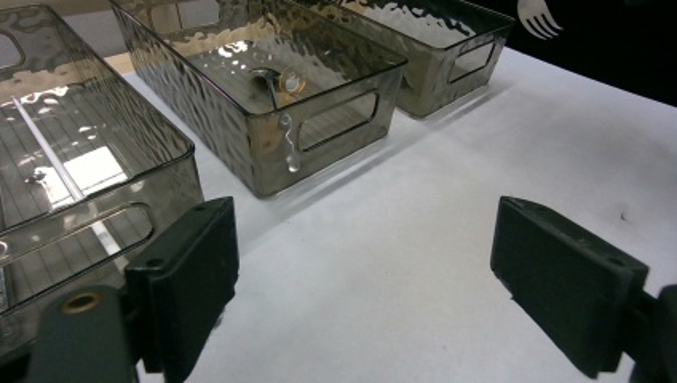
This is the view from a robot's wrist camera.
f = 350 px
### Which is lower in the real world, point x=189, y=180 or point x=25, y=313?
point x=25, y=313

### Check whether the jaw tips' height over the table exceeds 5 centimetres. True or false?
true

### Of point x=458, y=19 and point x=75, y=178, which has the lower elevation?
point x=75, y=178

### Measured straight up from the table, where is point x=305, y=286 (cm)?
around 0.0 centimetres

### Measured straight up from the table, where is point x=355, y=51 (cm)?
around 6.2 centimetres

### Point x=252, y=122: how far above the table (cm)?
around 7.2 centimetres

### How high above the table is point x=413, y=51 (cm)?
around 6.7 centimetres

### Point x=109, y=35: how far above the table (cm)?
around 2.3 centimetres

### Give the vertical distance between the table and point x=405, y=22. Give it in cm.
around 2.9 centimetres

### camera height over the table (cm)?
around 19.8 centimetres

